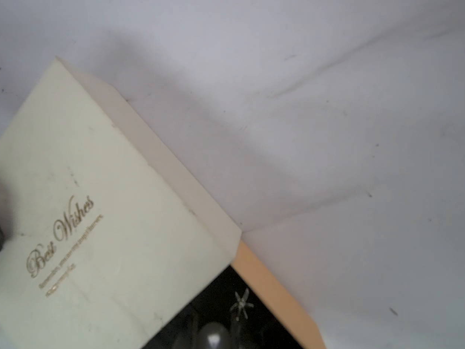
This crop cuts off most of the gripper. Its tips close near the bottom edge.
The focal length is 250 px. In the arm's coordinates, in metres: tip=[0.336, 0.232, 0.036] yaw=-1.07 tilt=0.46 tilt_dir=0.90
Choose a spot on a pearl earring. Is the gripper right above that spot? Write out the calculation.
Pearl earring: pixel (214, 346)
Where the gripper would land: (214, 334)
Error right in the picture: about 0.001 m
Error up in the picture: about 0.000 m
Picture right, in the arm's axes = (cos(yaw), sin(yaw)) = (cos(-1.07), sin(-1.07)) = (0.480, -0.877)
Picture up, in the arm's axes = (-sin(yaw), cos(yaw)) = (0.877, 0.480)
Move = error right * picture right + error up * picture up = 0.001 * (0.480, -0.877) + 0.000 * (0.877, 0.480) = (0.000, -0.001) m
Target = tip + move = (0.336, 0.232) + (0.000, -0.001) = (0.336, 0.231) m
Distance to move = sqrt(0.000^2 + (-0.001)^2) = 0.001 m
Lined up (within 0.02 m)? 0.001 < 0.02, so yes
